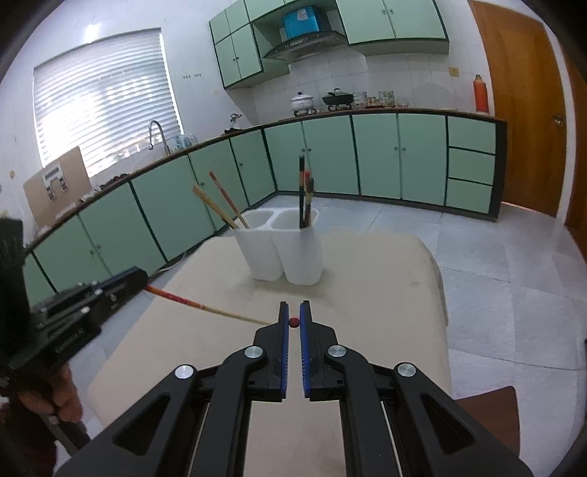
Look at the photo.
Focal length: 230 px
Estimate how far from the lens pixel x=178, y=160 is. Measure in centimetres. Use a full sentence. Pixel x=178, y=160 sits 142.3 cm from the camera.
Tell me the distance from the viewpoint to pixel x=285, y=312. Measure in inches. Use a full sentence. The distance between the lens and pixel x=285, y=312 is 4.4 in.
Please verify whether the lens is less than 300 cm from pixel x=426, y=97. yes
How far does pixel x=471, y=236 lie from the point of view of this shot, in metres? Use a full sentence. Along the camera's viewing axis, pixel x=471, y=236 is 1.159 m out.
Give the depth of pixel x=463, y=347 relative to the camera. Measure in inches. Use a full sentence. The z-distance from the camera to pixel x=463, y=347 is 25.2 in.
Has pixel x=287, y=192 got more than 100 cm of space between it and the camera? yes
